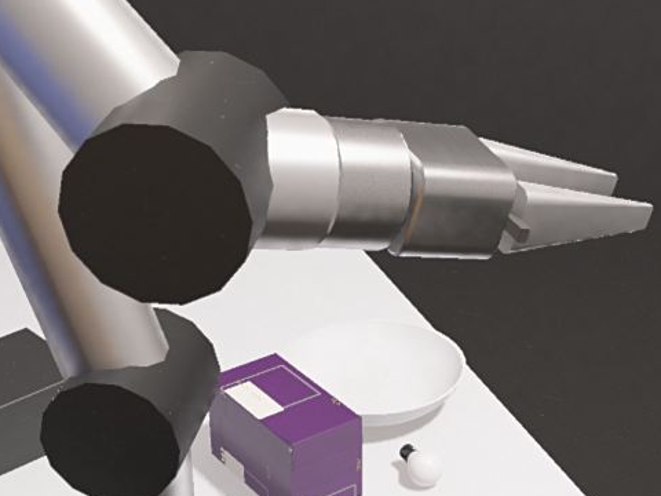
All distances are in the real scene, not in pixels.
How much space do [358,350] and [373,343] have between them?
0.052ft

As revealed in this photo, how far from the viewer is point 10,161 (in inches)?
36.41

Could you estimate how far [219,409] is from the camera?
1.229 meters

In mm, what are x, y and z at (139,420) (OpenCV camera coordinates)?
(-125, 113, 973)

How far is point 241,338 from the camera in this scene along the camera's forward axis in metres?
1.446

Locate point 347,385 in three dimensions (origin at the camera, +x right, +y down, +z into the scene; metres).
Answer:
(0.016, 0.126, 1.356)

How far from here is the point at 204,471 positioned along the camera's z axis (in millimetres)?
1244

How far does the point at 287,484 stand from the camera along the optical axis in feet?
3.809

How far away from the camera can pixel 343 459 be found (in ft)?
3.867

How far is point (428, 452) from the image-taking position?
121.3 centimetres

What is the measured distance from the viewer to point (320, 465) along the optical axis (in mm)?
1166

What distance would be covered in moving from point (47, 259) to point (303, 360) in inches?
17.68

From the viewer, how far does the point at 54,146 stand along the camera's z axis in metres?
0.932

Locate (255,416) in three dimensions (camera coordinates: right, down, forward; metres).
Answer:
(-0.060, 0.134, 1.177)
